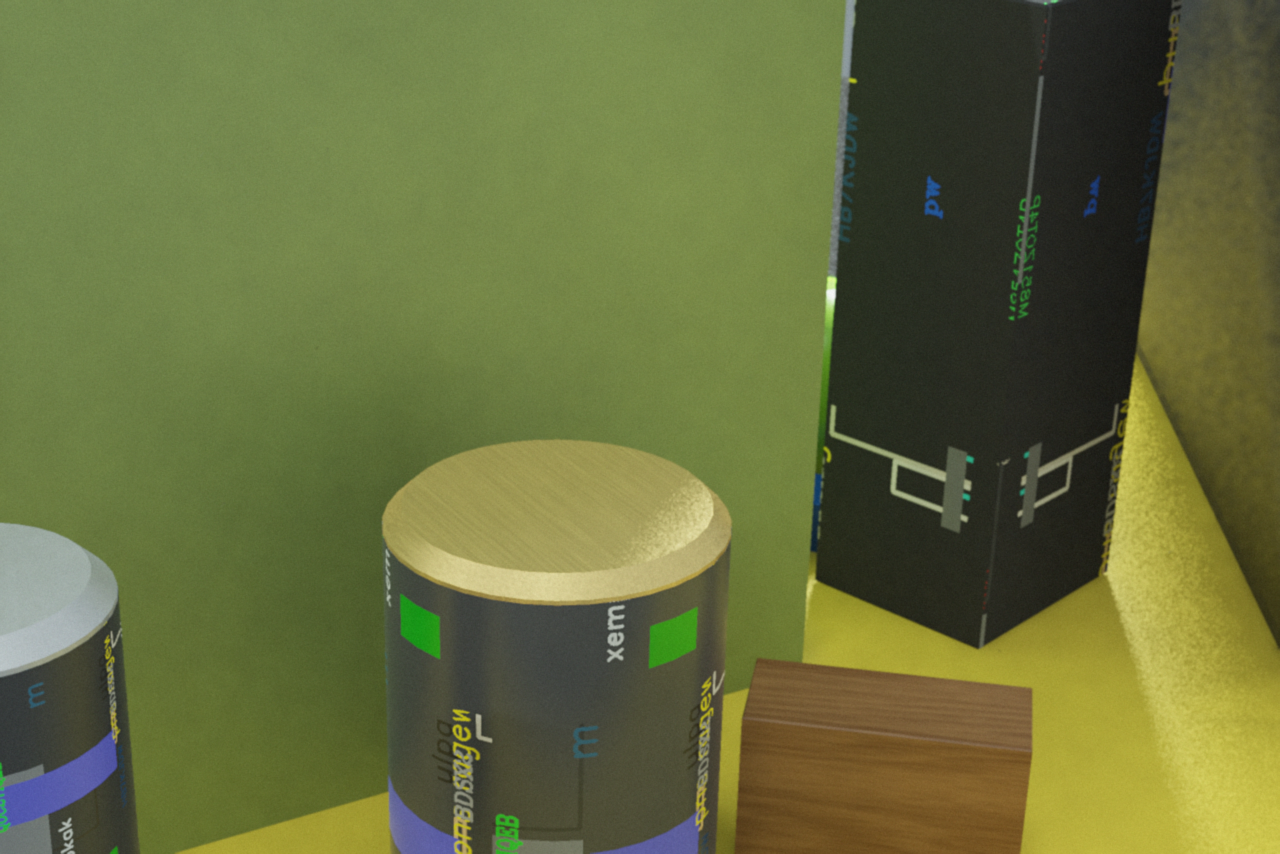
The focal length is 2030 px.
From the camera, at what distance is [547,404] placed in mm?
506

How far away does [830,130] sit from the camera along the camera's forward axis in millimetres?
521

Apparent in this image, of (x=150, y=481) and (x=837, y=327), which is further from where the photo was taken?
(x=837, y=327)

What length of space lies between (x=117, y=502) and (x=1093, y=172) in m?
0.283

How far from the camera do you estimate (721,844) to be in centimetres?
50.6

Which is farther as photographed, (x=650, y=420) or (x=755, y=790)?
(x=650, y=420)

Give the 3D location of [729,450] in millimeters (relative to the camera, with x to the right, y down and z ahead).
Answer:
(24, 6, 542)

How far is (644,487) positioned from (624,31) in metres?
0.115

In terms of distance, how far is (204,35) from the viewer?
42.7 centimetres

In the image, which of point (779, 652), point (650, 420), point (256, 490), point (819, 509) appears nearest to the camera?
point (256, 490)

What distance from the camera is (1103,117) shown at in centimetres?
56.3

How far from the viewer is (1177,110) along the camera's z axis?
673 mm

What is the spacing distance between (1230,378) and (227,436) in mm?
326

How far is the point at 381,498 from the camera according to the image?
491mm

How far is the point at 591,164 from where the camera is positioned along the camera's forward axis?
1.600 feet

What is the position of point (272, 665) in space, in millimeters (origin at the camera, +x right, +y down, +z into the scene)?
(-89, 58, 491)

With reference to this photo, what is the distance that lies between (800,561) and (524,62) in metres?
0.174
